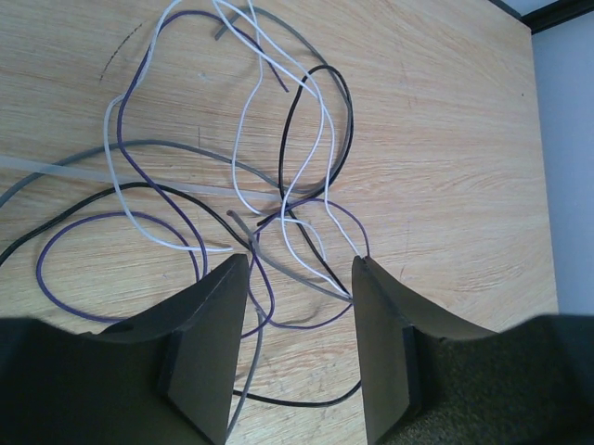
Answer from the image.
Of the spot at pixel x=494, y=383 and the spot at pixel x=403, y=141, which lies nearer to the camera? Answer: spot at pixel x=494, y=383
Please report the distance between the lens and the spot at pixel x=214, y=31. (in millimeters) Number only. Answer: 224
How much extra distance from the camera does the spot at pixel x=99, y=103 have compared with the spot at pixel x=440, y=422 in millimeters? Number only. Answer: 120
Can you tell me whether the spot at pixel x=329, y=134 or the spot at pixel x=200, y=191 is closer to the camera? Answer: spot at pixel x=200, y=191
